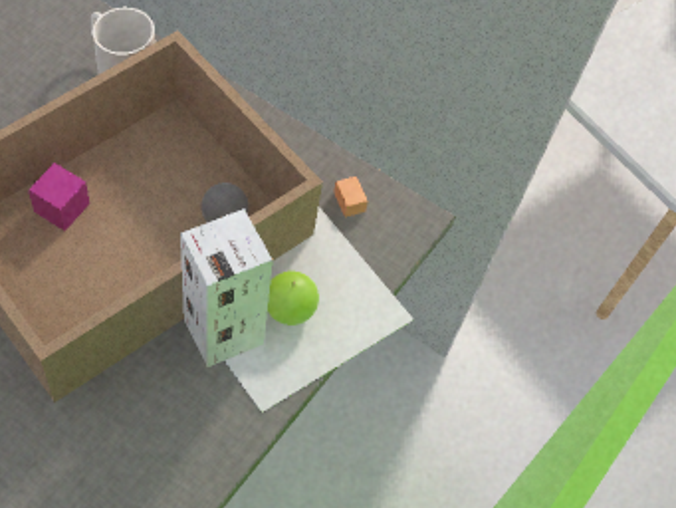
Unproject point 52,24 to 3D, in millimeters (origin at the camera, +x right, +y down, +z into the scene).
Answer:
(-422, -341, 1507)

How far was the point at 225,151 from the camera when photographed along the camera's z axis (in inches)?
55.66

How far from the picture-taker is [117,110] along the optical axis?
137.3 cm

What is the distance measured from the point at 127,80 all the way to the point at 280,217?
0.945 ft

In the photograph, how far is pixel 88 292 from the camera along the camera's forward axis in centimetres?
128.2

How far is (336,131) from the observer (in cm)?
197.8

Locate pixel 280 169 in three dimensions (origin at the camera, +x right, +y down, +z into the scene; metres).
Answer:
(-0.073, -0.106, 1.306)

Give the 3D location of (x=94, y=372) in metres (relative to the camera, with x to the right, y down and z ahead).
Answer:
(-0.292, 0.141, 1.217)

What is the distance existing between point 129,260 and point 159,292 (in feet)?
0.491

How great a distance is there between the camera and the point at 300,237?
1340 mm

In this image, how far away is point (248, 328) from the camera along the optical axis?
1214 millimetres

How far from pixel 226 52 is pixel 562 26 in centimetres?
72.5

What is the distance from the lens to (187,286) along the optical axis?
1179mm

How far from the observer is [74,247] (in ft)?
4.308

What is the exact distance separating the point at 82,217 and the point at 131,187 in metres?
0.079

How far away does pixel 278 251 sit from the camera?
52.18 inches
